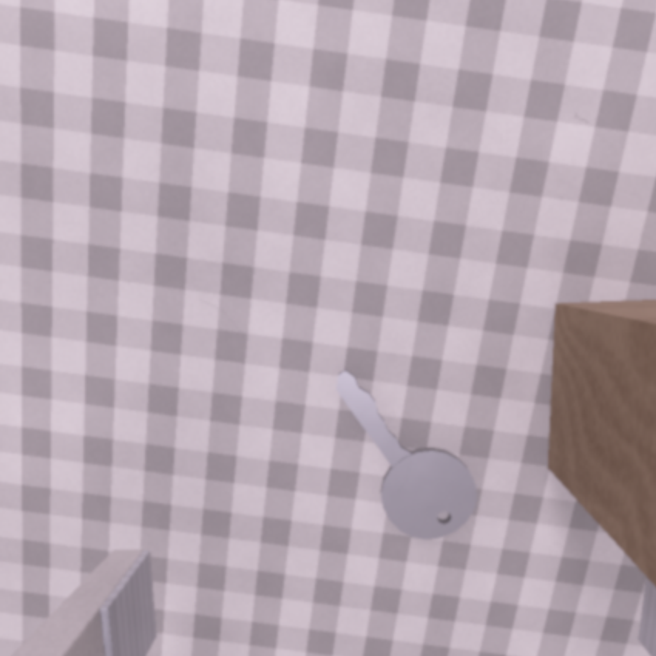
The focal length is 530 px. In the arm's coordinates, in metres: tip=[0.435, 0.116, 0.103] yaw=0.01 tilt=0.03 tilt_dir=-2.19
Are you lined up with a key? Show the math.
Key: pixel (414, 474)
Spot straight below the gripper: (388, 508)
Error right in the image ≈ 0.007 m
Error up in the image ≈ 0.011 m
Image right, in the arm's axes = (cos(yaw), sin(yaw)) = (cos(0.01), sin(0.01)) = (1.000, 0.010)
Image up, in the arm's axes = (-sin(yaw), cos(yaw)) = (-0.010, 1.000)
Move = error right × image right + error up × image up = 0.007 × (1.000, 0.010) + 0.011 × (-0.010, 1.000) = (0.007, 0.011) m
Target = tip + move = (0.435, 0.116) + (0.007, 0.011) = (0.442, 0.127) m
Distance to move = √(0.007² + 0.011²) = 0.013 m
Lined up (within 0.02 m)? 0.013 < 0.02, so yes
